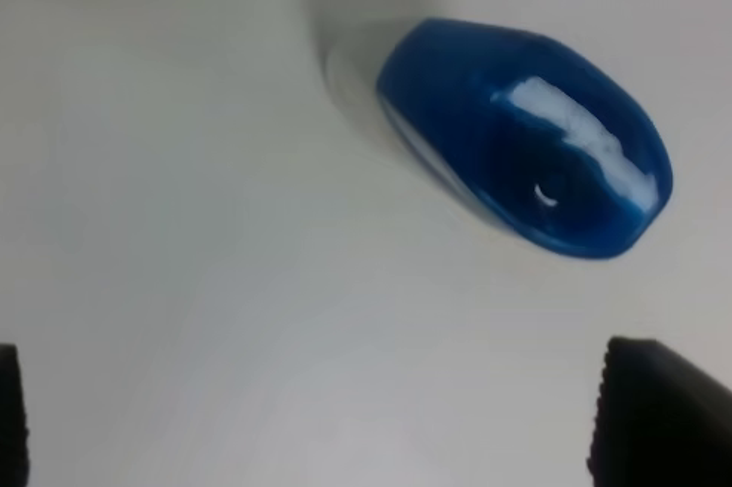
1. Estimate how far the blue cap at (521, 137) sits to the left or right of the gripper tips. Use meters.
That's 0.039 m right.
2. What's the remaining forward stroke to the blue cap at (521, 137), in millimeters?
Close to 55 mm.
